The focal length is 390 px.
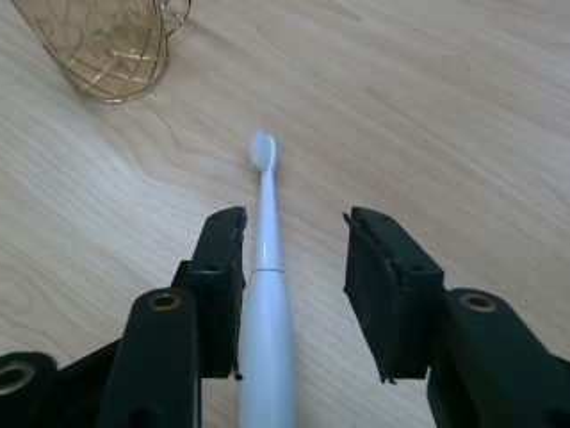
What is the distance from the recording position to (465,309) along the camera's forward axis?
0.069 m

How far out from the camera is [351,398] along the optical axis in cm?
18.4

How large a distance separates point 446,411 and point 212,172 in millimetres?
184

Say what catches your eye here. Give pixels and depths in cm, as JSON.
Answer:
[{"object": "toothbrush", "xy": [268, 295], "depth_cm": 19.0}, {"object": "cup", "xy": [109, 45], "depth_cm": 20.5}]

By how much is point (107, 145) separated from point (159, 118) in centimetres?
3.5

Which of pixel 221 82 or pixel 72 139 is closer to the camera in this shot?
pixel 72 139

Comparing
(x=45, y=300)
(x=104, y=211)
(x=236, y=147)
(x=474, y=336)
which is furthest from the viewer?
(x=236, y=147)

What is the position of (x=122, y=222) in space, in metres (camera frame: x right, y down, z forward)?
(-0.091, 0.004, 0.211)

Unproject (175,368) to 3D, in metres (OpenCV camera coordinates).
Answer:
(-0.015, 0.022, 0.053)

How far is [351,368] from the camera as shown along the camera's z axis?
0.621 ft

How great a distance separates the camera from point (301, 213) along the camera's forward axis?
0.721ft

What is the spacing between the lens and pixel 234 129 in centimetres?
23.9

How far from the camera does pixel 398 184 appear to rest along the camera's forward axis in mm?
230

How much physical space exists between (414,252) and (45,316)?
0.189 meters

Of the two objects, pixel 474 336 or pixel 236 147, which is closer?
pixel 474 336

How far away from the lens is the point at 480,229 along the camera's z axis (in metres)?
0.222

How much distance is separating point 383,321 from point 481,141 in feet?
0.675

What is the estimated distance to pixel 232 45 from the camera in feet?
0.872
